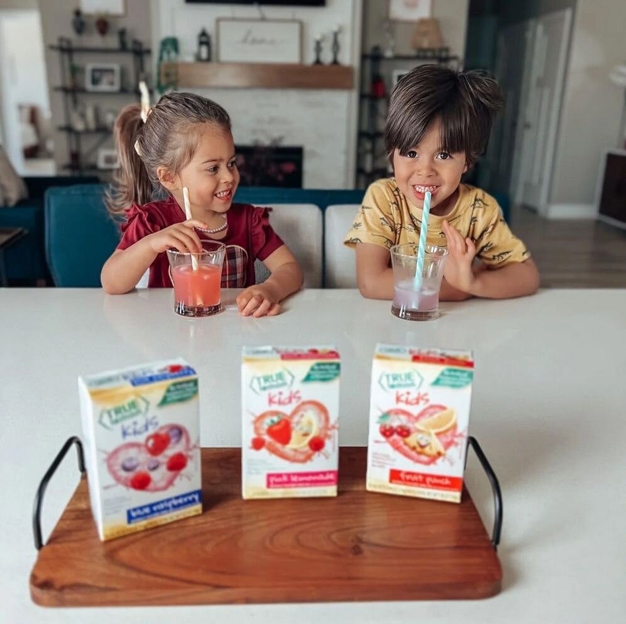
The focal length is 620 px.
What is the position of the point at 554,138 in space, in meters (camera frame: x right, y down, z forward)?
(2.41, -1.73, 6.21)

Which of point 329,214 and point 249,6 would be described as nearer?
point 329,214

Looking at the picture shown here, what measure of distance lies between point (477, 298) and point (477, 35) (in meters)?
8.04

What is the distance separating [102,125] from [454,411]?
582 centimetres

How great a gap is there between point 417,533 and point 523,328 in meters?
0.63

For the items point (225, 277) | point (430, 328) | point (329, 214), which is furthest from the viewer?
point (329, 214)

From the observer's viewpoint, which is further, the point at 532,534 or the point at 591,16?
the point at 591,16

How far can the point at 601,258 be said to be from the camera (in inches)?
189

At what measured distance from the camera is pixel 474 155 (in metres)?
1.22

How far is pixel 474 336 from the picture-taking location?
1.03 meters

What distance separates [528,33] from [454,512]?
7.29 m

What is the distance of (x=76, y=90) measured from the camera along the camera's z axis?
5.50 metres

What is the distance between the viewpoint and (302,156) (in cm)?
564

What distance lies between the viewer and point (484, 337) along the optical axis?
1.03 meters

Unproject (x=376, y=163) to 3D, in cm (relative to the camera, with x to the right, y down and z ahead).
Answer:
(59, -140, 586)

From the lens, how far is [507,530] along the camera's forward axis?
576 millimetres

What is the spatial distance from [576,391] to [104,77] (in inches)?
222

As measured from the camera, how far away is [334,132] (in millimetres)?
5570

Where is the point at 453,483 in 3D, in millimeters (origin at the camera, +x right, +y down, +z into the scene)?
(129, 157, 573)

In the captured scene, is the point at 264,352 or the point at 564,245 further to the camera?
the point at 564,245

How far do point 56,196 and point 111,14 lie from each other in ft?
12.8

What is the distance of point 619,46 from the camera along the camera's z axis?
587cm

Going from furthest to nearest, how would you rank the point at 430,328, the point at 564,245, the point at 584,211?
the point at 584,211 > the point at 564,245 > the point at 430,328
